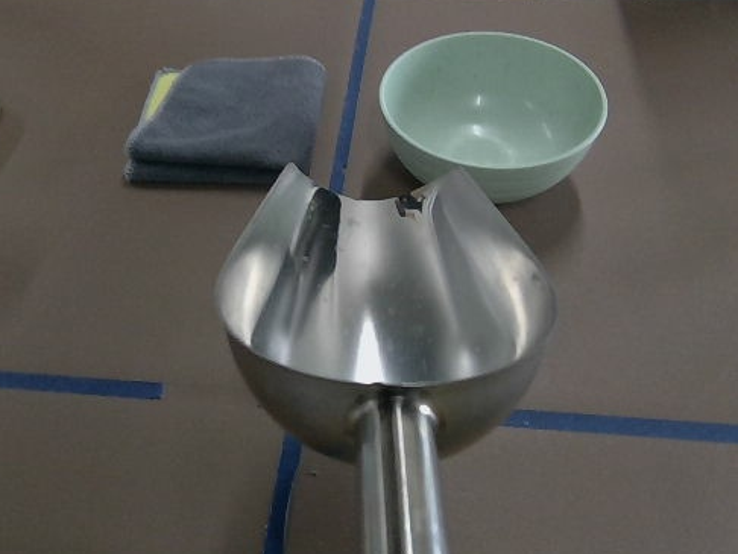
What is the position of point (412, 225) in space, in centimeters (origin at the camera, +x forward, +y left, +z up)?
(17.6, -1.1, 1.3)

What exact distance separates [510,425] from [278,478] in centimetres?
11.6

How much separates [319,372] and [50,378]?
0.885ft

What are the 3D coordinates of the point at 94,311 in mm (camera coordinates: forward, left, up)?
(393, 156, -20)

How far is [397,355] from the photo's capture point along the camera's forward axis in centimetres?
15.2

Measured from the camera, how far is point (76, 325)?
0.387 metres

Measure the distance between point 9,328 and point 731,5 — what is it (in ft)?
1.946

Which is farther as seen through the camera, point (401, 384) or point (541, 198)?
point (541, 198)

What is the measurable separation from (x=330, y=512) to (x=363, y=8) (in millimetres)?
429

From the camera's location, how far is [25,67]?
54.1 cm

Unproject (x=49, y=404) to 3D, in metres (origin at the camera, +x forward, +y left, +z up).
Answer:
(0.357, 0.165, -0.066)

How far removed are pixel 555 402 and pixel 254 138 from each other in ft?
0.812

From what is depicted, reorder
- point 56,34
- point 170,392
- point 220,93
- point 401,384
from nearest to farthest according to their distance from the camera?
point 401,384
point 170,392
point 220,93
point 56,34

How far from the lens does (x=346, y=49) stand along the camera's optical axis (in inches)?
21.76

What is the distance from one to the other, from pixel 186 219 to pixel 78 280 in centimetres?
7.4

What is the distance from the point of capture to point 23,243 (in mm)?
426

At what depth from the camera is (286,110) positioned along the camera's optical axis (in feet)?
1.565

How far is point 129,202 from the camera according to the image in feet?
1.470

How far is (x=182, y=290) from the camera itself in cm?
40.3

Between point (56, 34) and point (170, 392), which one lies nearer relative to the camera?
point (170, 392)

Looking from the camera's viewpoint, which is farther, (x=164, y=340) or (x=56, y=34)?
(x=56, y=34)

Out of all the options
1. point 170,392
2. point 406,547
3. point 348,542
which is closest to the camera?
point 406,547

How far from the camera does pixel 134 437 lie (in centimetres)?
34.5
